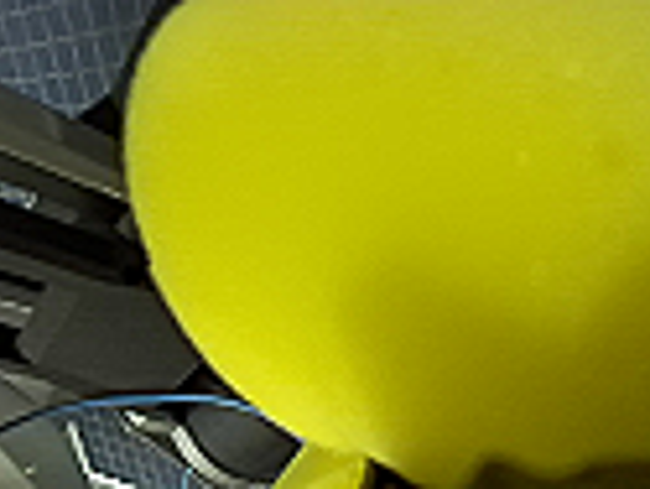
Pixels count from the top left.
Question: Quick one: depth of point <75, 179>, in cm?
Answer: 22.1

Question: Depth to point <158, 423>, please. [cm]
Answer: 30.1

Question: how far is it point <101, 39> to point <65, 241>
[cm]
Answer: 67.6

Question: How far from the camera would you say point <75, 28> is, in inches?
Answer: 30.0

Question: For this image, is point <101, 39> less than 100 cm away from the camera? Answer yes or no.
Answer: Yes.

